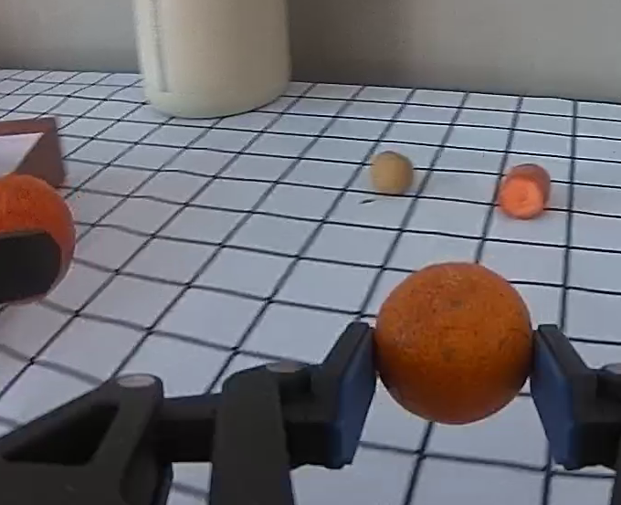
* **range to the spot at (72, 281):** 14 in
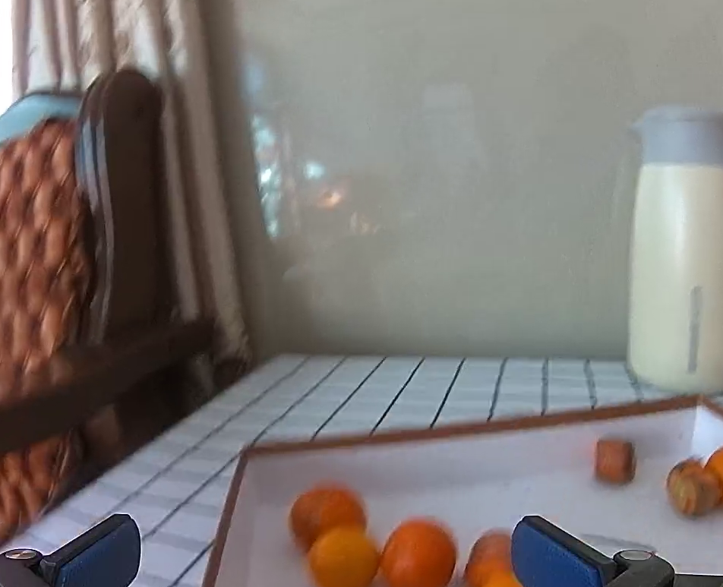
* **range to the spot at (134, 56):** 27 in
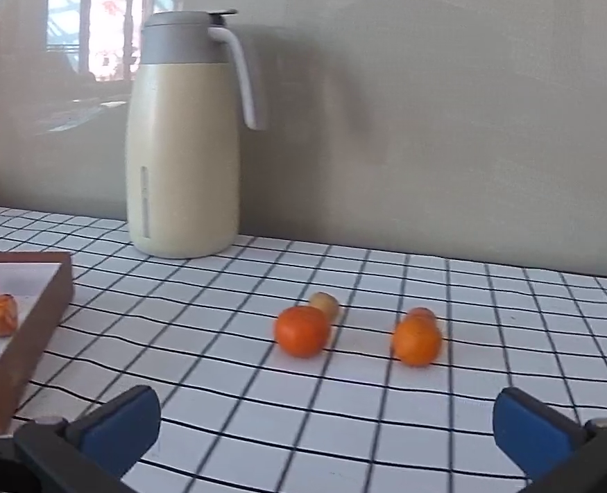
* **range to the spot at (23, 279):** 18 in
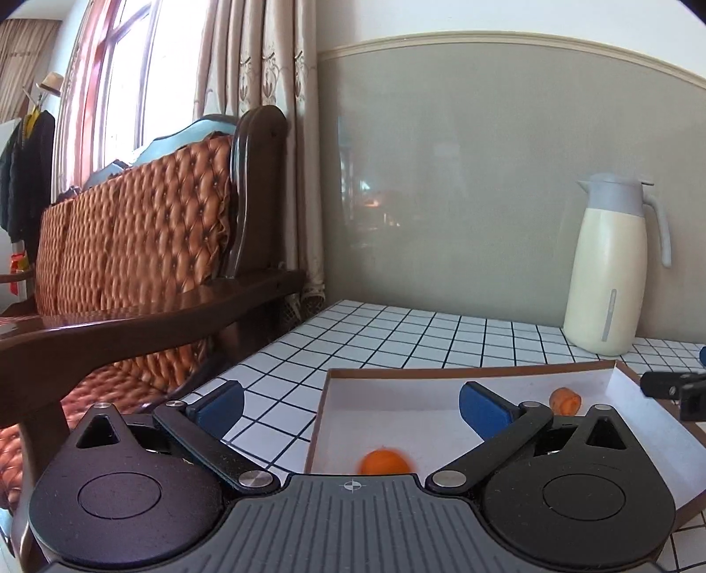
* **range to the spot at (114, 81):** 44 in
